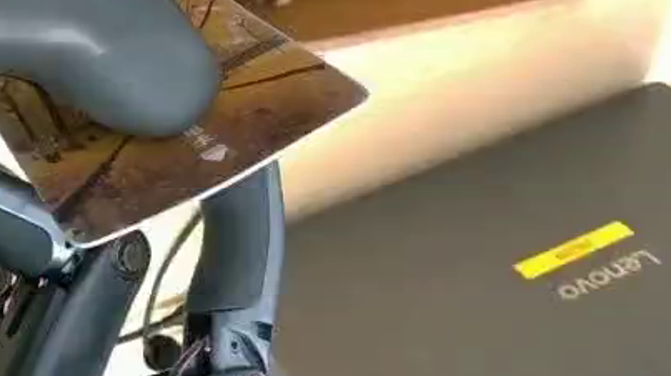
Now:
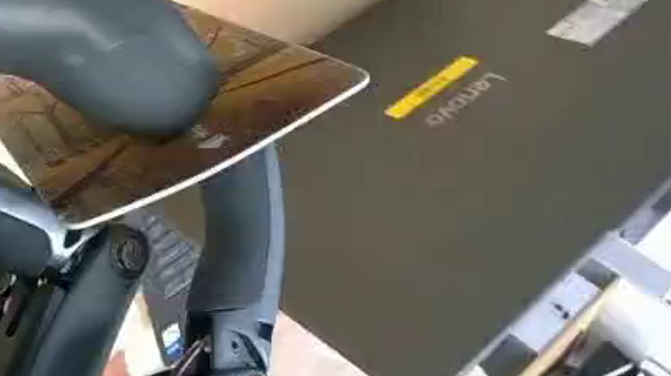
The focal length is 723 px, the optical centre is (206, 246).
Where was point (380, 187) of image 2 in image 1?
[489, 360]
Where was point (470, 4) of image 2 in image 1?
[637, 156]
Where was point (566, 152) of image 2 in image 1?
out of view
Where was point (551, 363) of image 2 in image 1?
out of view
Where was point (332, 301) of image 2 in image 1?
out of view
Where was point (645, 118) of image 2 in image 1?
out of view
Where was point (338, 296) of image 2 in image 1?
out of view
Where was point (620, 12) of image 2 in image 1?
out of view
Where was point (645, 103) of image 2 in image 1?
out of view
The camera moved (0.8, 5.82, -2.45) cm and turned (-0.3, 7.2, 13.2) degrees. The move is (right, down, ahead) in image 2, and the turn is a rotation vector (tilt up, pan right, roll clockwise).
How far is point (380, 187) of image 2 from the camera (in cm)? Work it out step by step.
Same point in image 1: (489, 360)
Lens distortion: small
Without the rotation = (489, 360) rotated by (0.3, -7.2, -13.2) degrees = (406, 297)
Parallax in y = 297 − 187 = 110 px
Pixels from centre = 297 − 246 = 51 px
Depth = (focal length × move down − pixels from centre × move ahead) / parallax = (723 × 5.82 − 51 × (-2.45)) / 110 = (4207.86 − (-124.95)) / 110 = 4332.81 / 110 = 39.4 cm
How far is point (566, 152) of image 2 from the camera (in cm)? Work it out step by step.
Same point in image 1: out of view, so can't triangulate
Estimated depth ≈ 37.3 cm
